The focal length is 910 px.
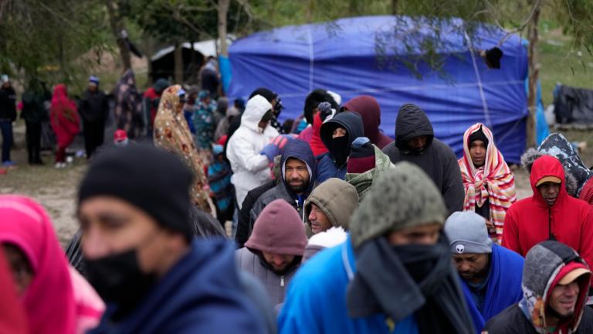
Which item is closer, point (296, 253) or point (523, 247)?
point (296, 253)

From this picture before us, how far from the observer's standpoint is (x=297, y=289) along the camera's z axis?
2.98 m

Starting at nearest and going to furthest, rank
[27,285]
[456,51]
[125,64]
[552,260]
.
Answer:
[27,285] → [552,260] → [456,51] → [125,64]

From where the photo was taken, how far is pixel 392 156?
6613mm

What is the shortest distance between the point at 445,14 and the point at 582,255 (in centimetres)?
505

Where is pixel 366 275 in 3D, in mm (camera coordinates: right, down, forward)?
(207, 322, 2699)

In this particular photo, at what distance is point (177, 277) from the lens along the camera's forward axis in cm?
194

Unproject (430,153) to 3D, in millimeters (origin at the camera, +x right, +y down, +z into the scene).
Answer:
(963, -97, 6543)

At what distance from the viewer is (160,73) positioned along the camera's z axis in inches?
1045

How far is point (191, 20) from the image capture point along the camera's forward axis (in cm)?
2219

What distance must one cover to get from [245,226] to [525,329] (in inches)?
106

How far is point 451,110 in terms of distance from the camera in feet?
51.2

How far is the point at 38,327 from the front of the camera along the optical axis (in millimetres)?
2395

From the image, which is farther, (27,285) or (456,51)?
(456,51)

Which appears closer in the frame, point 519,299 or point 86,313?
point 86,313

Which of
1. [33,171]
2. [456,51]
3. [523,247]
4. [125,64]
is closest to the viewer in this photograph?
[523,247]

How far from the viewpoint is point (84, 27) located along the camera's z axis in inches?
357

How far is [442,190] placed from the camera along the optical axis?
6559 millimetres

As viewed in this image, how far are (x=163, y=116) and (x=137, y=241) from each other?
22.5ft

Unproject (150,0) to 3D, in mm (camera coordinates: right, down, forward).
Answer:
(-3048, -3466, 18953)

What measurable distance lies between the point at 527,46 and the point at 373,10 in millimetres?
4852

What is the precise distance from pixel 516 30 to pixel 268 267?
22.0 ft

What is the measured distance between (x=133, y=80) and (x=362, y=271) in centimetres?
1524
